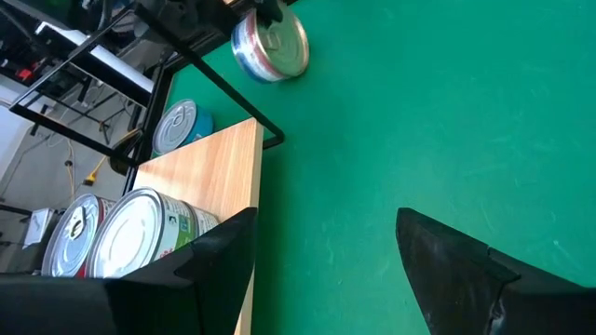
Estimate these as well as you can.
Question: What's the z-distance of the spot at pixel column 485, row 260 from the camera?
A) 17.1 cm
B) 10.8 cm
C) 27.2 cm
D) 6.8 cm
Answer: D

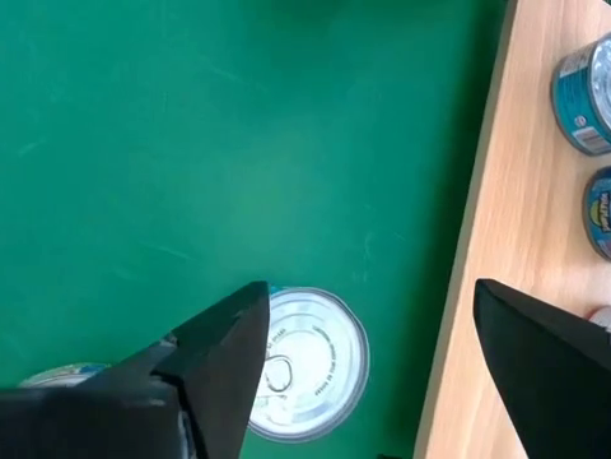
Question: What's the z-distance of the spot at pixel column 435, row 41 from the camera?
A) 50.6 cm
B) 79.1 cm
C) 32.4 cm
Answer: C

